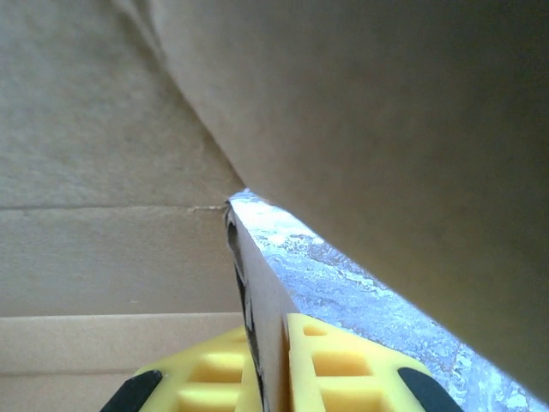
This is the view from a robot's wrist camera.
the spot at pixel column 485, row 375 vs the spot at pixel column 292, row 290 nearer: the spot at pixel column 485, row 375
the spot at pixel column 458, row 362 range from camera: 0.207 m
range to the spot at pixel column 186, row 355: 0.070 m
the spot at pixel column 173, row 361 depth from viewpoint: 0.068 m
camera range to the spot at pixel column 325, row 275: 0.276 m
